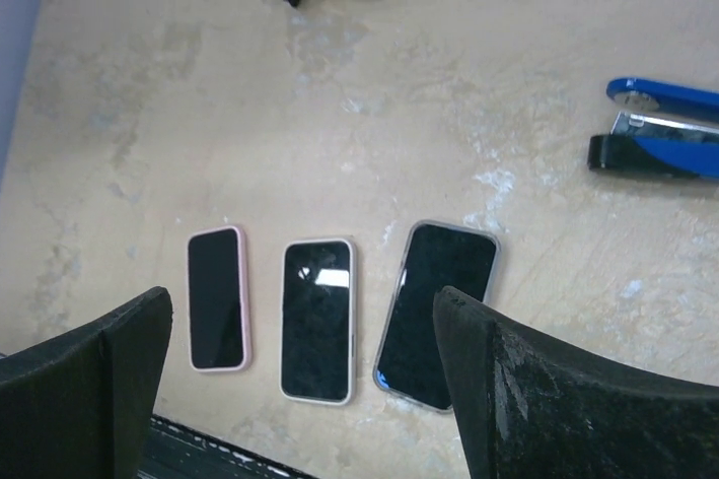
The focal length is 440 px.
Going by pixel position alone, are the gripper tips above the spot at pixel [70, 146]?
No.
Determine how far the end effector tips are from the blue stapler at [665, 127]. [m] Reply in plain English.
The gap is 0.304 m.
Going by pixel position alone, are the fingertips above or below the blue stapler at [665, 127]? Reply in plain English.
The fingertips appear below the blue stapler at [665, 127] in the image.
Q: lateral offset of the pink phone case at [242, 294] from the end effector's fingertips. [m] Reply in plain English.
I'd say 0.065 m left.
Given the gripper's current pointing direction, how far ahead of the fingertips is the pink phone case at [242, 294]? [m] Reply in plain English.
Roughly 0.167 m.
